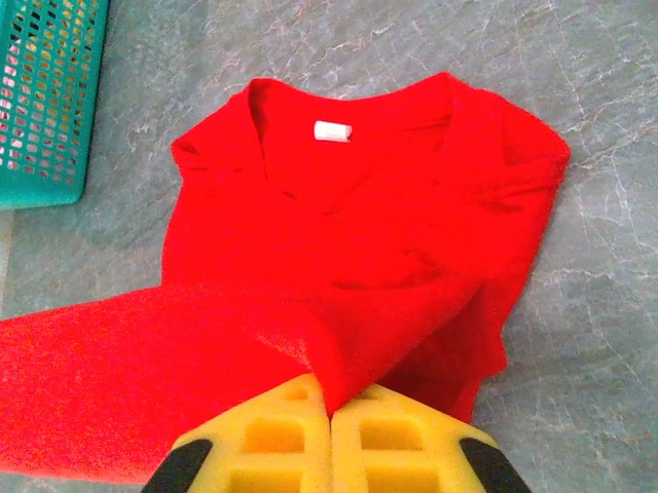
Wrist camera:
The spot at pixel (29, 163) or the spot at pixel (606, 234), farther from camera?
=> spot at pixel (29, 163)
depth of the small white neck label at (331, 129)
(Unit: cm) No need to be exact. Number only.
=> 25
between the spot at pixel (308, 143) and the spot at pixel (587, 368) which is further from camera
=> spot at pixel (308, 143)
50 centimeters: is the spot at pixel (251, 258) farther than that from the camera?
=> No.
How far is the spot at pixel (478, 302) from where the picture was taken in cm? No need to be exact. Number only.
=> 19
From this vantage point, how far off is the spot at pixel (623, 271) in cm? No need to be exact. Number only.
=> 17
